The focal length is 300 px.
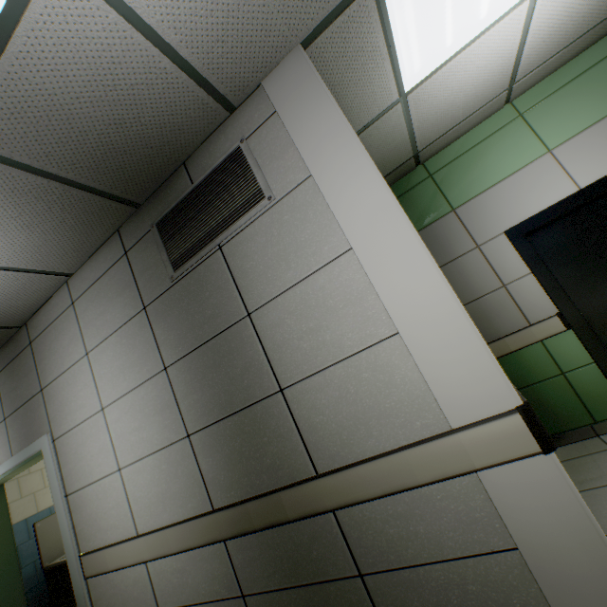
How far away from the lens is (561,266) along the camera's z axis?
3.10 meters

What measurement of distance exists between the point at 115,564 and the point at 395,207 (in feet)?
10.3

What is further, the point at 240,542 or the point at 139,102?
the point at 240,542

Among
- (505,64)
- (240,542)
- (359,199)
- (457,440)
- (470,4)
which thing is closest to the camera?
(457,440)

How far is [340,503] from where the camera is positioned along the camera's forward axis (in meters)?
1.52

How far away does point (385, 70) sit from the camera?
2.14m

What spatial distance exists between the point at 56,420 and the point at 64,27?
2941 mm

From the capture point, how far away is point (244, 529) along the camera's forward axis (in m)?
1.77

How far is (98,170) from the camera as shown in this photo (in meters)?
1.88

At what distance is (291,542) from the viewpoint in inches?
66.1

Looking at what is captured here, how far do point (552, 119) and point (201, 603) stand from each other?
16.6ft

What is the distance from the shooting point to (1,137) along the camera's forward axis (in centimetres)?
150

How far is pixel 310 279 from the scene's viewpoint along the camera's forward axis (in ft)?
5.48

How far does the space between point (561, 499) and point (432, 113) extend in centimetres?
302

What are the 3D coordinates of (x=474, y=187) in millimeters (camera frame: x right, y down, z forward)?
(1898, -1288, 3365)

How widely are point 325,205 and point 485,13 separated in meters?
1.88

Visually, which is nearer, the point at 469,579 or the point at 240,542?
the point at 469,579

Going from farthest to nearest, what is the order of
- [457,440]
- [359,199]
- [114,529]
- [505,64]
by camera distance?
[505,64], [114,529], [359,199], [457,440]

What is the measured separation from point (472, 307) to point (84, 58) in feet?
12.0

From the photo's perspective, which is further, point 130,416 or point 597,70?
point 597,70

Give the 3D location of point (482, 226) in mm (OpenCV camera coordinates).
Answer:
(1957, -846, 3322)

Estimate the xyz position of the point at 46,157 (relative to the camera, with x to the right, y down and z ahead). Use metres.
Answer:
(-1.42, -0.80, 1.68)

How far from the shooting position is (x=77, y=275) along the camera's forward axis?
8.73 feet
